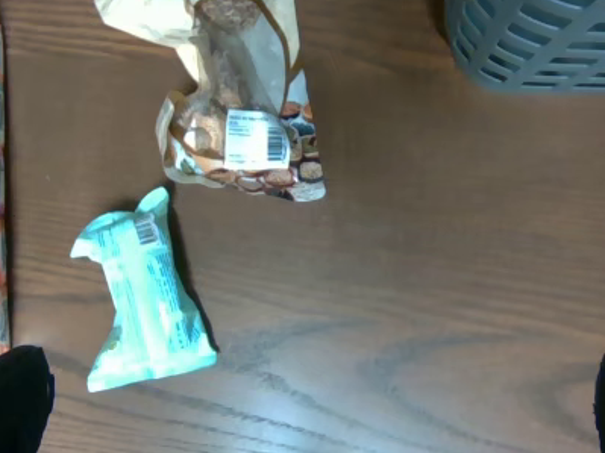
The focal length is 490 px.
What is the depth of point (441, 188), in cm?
35.3
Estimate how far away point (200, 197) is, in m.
0.37
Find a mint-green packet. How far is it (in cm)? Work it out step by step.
Position in the image: (156, 347)
Edge pixels: (104, 214), (154, 378)
Apparent size = sqrt((154 - 104)^2 + (378 - 214)^2) = 171 px
True size: about 11.8 cm
Distance from the camera = focal length * true size / apparent size = 490 * 11.8 / 171 = 33.8 cm
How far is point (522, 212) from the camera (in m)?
0.34
